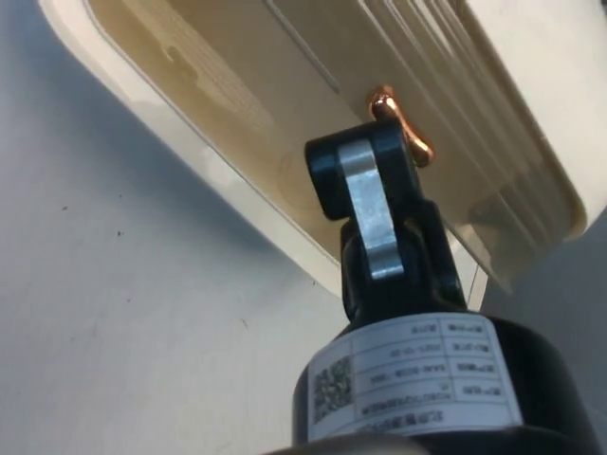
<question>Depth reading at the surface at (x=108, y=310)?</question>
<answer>49.1 cm.</answer>
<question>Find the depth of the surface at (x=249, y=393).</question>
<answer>57.4 cm.</answer>
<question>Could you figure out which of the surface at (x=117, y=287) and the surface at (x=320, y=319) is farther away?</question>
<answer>The surface at (x=320, y=319).</answer>
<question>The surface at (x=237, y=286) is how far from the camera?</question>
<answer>53.4 cm.</answer>
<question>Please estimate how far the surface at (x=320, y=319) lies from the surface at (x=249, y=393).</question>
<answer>10.1 cm.</answer>
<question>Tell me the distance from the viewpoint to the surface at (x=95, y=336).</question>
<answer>49.3 cm.</answer>
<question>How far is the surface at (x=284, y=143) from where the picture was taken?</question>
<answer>49.9 cm.</answer>
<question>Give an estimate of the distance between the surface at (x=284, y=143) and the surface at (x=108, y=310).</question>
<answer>20.6 cm.</answer>
